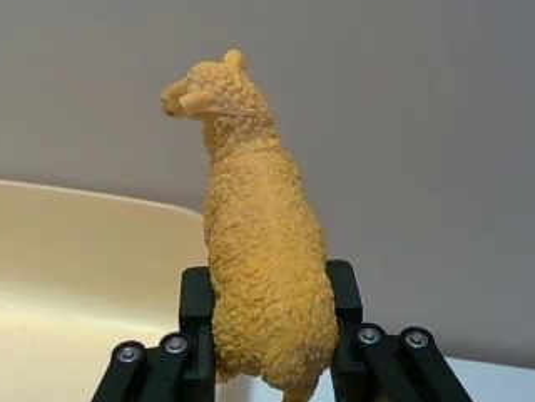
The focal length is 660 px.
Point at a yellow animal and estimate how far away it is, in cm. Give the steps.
Pixel: (275, 314)
Endpoints: (208, 247), (318, 225)
Size in pixels = √((318 - 208)² + (247 - 225)²) = 112 px
Actual size ≈ 2.8 cm
Depth = focal length × actual size / size in pixels = 660 × 2.8 / 112 = 16.5 cm
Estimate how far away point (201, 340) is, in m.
0.15
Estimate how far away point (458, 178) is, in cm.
33.3
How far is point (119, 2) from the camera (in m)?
0.31
